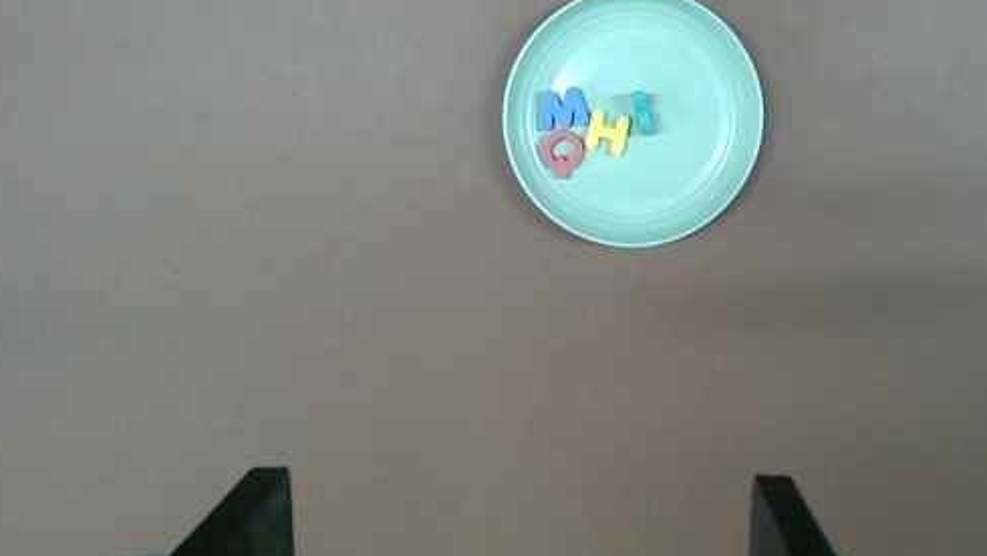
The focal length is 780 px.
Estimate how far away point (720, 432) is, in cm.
66.2
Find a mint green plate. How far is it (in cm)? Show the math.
Location: (617, 43)
Endpoints: (504, 116), (762, 116)
Size in pixels = 762 - 504 = 258 px
Physical size ≈ 20.0 cm
Depth = focal length × physical size / size in pixels = 780 × 20.0 / 258 = 60.5 cm
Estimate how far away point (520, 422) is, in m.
0.665
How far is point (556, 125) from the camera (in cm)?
62.0
